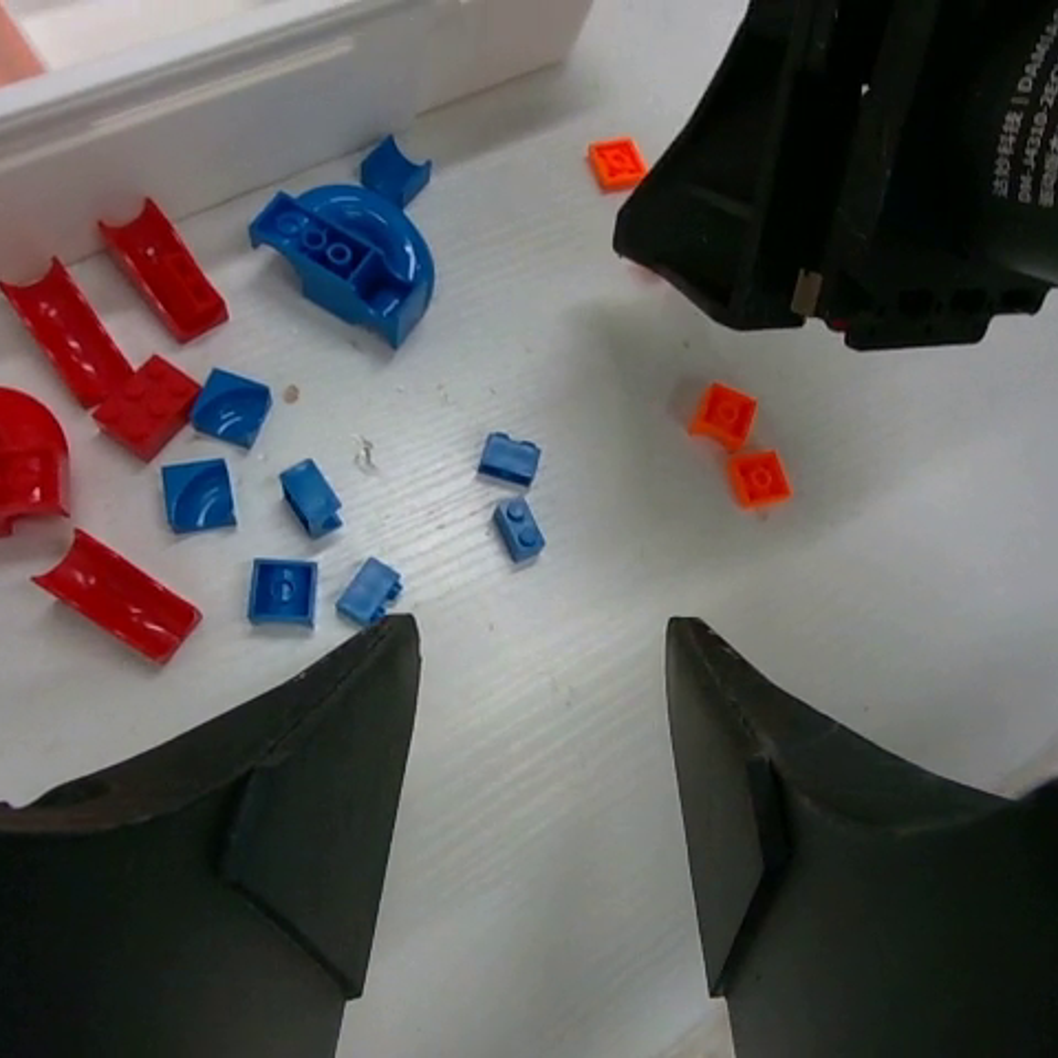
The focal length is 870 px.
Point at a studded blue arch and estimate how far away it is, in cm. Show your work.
Pixel: (344, 252)
Edge pixels: (272, 199), (428, 303)
Size in the image = √((428 − 272)² + (303 − 199)²) = 187 px
Actual size ≈ 5.1 cm
Depth = focal length × actual size ÷ size in the image = 870 × 5.1 ÷ 187 = 23.7 cm
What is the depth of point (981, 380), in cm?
30.7
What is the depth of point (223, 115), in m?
0.221
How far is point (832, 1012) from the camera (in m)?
0.067
